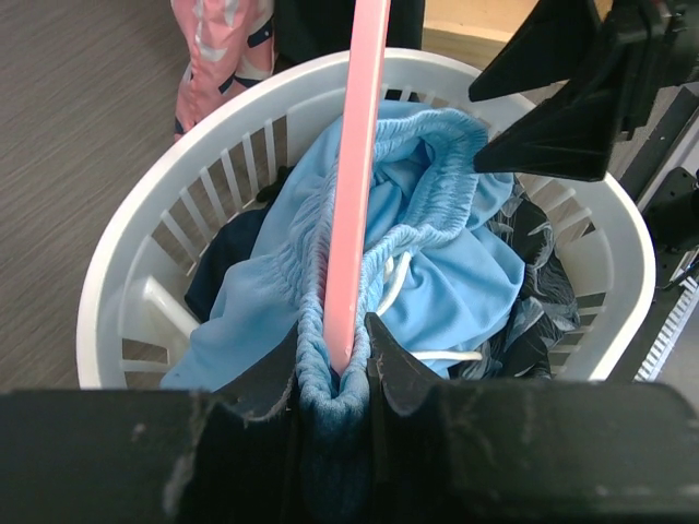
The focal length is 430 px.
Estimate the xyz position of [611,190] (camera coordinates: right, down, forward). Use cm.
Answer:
(21.4, -6.1, 34.9)

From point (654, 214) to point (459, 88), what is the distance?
1.133 feet

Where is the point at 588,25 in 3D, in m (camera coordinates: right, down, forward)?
(0.154, -0.155, 0.275)

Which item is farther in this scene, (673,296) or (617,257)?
(673,296)

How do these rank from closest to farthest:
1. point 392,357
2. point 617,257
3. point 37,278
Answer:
point 392,357 → point 617,257 → point 37,278

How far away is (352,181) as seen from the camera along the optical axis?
3.94 inches

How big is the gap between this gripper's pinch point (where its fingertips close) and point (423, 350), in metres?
0.198

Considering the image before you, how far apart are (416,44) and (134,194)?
0.278 meters

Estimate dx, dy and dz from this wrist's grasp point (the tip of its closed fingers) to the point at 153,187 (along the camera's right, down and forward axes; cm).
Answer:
(-12.6, -6.9, 13.1)

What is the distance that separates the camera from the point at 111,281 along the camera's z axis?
26.8 centimetres

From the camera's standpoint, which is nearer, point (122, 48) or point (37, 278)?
point (37, 278)

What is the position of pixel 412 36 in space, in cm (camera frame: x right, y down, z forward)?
(5.5, -20.4, 38.1)

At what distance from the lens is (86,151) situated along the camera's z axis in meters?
0.442

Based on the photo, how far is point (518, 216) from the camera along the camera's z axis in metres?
0.380

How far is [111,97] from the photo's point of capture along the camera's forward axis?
1.520 ft

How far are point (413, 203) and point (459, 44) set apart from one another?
35.0cm

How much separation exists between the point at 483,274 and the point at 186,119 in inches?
12.21

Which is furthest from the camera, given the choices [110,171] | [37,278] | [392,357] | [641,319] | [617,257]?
[110,171]

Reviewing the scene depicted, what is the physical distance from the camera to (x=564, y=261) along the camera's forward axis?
1.341 ft

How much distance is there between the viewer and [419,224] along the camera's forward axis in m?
0.273

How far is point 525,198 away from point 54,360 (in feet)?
1.490

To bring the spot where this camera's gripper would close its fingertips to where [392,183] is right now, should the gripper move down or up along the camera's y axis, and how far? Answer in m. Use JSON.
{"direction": "up", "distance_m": 0.071}

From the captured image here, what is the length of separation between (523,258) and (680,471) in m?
0.362

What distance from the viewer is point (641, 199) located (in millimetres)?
565

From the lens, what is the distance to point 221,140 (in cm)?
31.6

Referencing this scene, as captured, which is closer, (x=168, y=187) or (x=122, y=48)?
(x=168, y=187)

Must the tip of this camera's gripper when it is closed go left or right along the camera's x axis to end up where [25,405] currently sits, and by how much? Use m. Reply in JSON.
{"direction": "left", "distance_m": 0.022}
